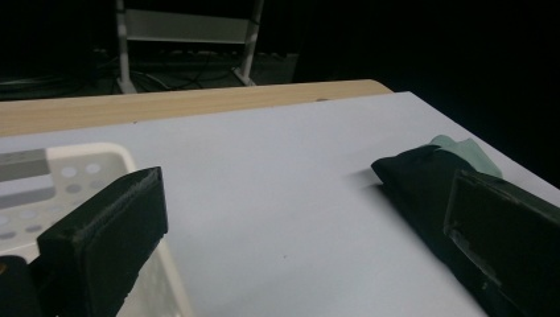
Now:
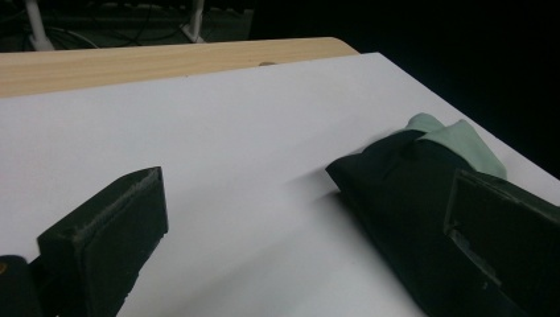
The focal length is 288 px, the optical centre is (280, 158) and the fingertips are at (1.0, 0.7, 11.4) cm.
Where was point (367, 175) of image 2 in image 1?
[399, 168]
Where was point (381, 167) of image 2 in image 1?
[409, 164]
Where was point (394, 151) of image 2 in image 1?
[418, 157]
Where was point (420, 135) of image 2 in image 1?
[437, 148]
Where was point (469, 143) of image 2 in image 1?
[473, 153]
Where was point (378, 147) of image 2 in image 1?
[407, 153]
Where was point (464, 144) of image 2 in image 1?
[469, 154]
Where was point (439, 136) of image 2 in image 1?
[451, 148]
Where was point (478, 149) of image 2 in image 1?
[480, 158]
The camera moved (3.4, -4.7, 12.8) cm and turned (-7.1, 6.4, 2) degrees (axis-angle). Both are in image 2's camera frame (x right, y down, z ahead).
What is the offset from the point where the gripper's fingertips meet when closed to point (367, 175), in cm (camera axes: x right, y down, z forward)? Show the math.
In image 1: (399, 168)
Lens distortion: small
With the camera's turn undone = (399, 168) rotated by (7.1, -6.4, -2) degrees = (363, 129)
Disparity in y = 129 - 175 = -46 px
Pixels from centre = 129 - 158 = -29 px
Depth = (focal length * move down - pixels from centre * move ahead) / disparity = (288 * (-4.7) - (-29) * 12.8) / (-46) = (-1353.6 - (-371.2)) / (-46) = -982.4 / (-46) = 21.4 cm
Right of the camera = (x - centre x) * depth / focal length = (367 - 280) * 21.4 / 288 = 6.5 cm
Down from the camera = (y - centre y) * depth / focal length = (175 - 158) * 21.4 / 288 = 1.3 cm
From the fingertips = (right, down, depth) - fingertips = (6.5, 1.3, 21.4) - (1.0, 0.7, 11.4) = (5.5, 0.6, 10.0) cm
Between the fingers? no
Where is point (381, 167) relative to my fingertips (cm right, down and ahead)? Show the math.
In image 1: (409, 164)
Lens distortion: small
With the camera's turn undone = (409, 164) rotated by (7.1, -6.4, -2) degrees = (372, 125)
Disparity in y = 125 - 167 = -42 px
Pixels from centre = 125 - 158 = -33 px
Depth = (focal length * move down - pixels from centre * move ahead) / disparity = (288 * (-4.7) - (-33) * 12.8) / (-42) = (-1353.6 - (-422.4)) / (-42) = -931.2 / (-42) = 22.2 cm
Right of the camera = (x - centre x) * depth / focal length = (381 - 280) * 22.2 / 288 = 7.8 cm
Down from the camera = (y - centre y) * depth / focal length = (167 - 158) * 22.2 / 288 = 0.7 cm
From the fingertips = (right, down, depth) - fingertips = (7.8, 0.7, 22.2) - (1.0, 0.7, 11.4) = (6.8, 0.0, 10.8) cm
Between the fingers? no
